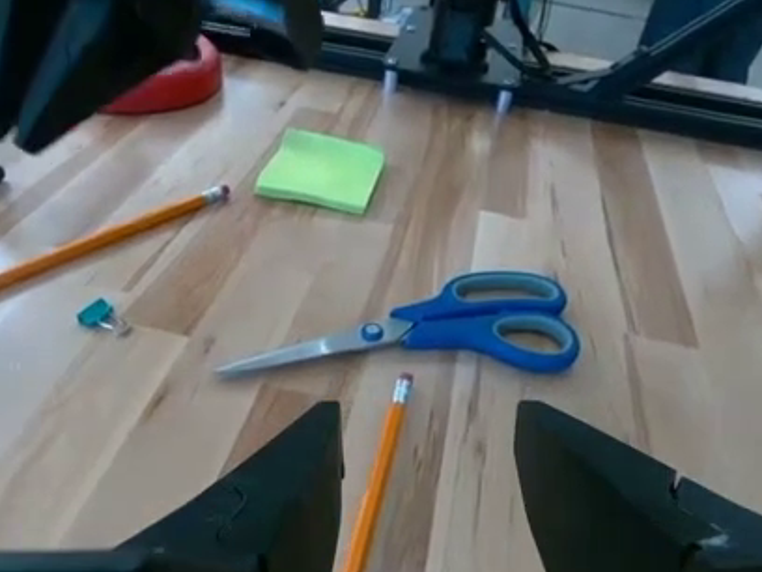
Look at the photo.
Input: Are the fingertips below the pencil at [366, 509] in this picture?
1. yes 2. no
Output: 2. no
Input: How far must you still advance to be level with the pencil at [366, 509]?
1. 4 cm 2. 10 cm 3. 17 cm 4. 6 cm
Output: 2. 10 cm
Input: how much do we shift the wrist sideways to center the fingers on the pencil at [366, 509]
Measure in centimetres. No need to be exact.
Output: left by 2 cm
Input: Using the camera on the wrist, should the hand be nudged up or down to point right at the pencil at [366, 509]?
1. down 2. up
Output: 1. down
